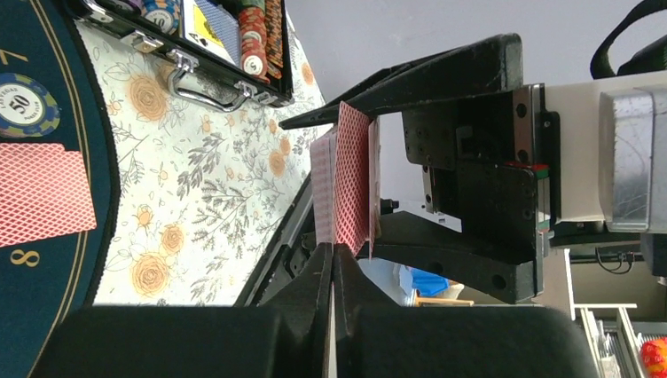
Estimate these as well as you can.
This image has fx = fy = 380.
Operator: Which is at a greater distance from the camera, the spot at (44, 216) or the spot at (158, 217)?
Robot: spot at (158, 217)
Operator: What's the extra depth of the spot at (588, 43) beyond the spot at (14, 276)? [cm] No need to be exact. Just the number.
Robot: 37
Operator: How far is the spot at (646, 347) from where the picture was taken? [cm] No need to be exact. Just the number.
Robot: 297
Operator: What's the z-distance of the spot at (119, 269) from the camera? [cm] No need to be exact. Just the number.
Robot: 33
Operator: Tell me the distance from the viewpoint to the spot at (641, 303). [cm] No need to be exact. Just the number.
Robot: 336
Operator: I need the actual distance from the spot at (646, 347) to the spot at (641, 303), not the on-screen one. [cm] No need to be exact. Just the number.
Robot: 53
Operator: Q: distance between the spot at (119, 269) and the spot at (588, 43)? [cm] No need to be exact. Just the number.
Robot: 75
